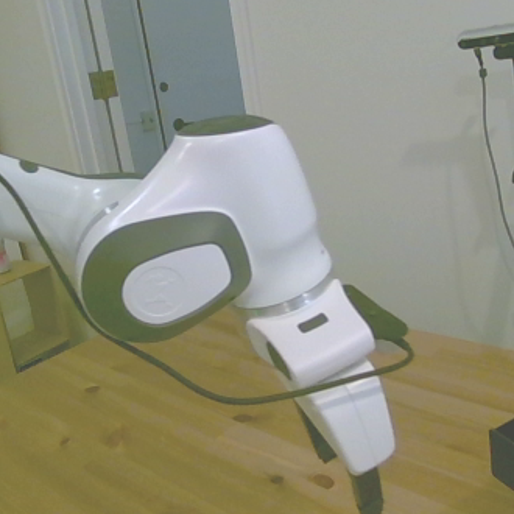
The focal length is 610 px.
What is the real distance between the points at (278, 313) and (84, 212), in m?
0.172
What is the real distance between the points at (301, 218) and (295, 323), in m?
0.076
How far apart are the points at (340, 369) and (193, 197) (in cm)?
15.4
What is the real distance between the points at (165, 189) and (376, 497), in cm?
30.9
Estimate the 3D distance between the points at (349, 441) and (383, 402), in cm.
3.5
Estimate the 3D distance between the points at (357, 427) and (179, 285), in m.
0.157
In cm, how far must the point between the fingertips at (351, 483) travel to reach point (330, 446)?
4.2
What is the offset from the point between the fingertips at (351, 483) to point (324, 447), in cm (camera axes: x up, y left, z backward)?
2.2, 2.3, -2.9
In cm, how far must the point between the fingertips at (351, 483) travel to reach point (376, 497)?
5.7
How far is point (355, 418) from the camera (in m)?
0.421
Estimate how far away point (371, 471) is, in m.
0.489
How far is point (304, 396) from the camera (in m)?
0.491
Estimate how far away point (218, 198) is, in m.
0.410
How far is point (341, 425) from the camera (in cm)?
41.8
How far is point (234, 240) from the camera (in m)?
0.407
